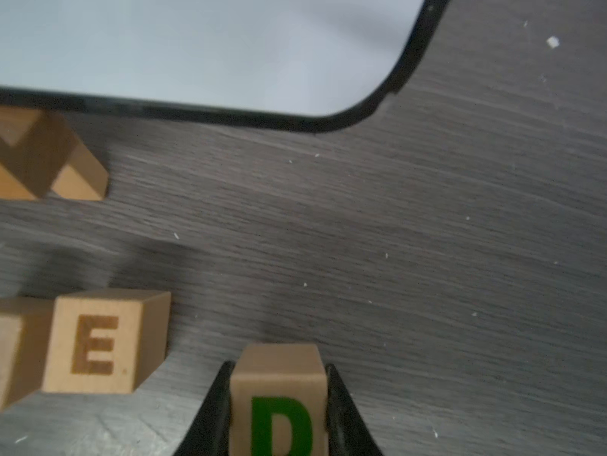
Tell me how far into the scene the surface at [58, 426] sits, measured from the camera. About 10.4 centimetres.
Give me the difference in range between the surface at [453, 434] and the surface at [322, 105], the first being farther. 4.9 centimetres behind.
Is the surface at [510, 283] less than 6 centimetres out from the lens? nope
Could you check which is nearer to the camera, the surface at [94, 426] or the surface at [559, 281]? The surface at [94, 426] is closer to the camera.
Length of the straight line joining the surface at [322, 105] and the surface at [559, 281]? ~15.7 centimetres
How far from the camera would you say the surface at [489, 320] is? Maybe 13.3 centimetres.
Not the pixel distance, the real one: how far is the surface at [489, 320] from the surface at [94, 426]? It comes to 18.9 centimetres.
